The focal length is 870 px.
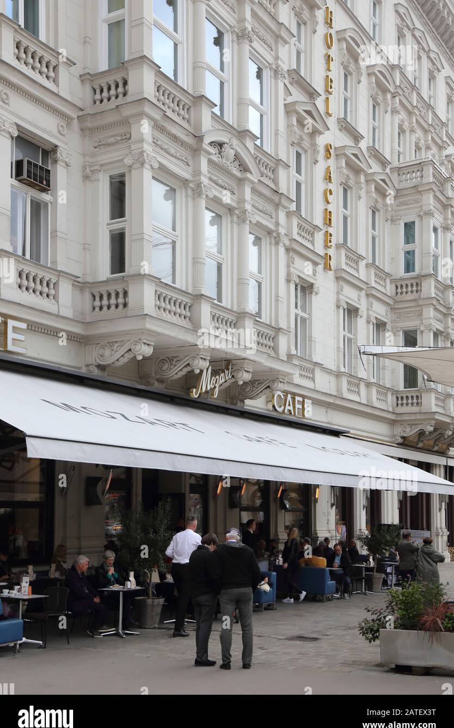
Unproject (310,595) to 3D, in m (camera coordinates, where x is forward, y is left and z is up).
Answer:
(19.00, -1.83, -5.06)

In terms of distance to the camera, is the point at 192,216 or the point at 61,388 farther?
the point at 192,216

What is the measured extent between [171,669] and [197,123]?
1075 cm

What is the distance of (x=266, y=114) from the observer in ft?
67.5

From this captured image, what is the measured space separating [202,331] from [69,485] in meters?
3.75

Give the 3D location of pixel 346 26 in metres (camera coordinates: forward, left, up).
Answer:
(27.64, -3.79, 10.75)

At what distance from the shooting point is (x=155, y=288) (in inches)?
598

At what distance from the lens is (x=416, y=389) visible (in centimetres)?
2939

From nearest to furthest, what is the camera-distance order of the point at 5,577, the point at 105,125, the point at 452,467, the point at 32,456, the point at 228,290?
the point at 32,456 < the point at 5,577 < the point at 105,125 < the point at 228,290 < the point at 452,467

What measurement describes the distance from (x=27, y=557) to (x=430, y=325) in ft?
63.0

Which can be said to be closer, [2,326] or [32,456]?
[32,456]

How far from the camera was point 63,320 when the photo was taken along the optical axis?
565 inches

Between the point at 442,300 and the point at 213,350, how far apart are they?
17.0m

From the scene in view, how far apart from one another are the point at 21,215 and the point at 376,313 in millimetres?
16826

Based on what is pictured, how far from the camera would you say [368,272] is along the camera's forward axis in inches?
1114

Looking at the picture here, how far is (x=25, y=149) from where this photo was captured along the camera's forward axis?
47.5 feet

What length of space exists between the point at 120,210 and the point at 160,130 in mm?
1655

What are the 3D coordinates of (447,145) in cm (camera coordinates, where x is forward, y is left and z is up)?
(3751, -953, 943)

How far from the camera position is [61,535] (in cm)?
1476

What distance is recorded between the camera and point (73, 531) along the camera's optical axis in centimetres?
1492

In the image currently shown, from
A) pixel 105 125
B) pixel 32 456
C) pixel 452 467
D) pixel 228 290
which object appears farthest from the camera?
pixel 452 467

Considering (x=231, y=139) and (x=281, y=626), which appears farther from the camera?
(x=231, y=139)
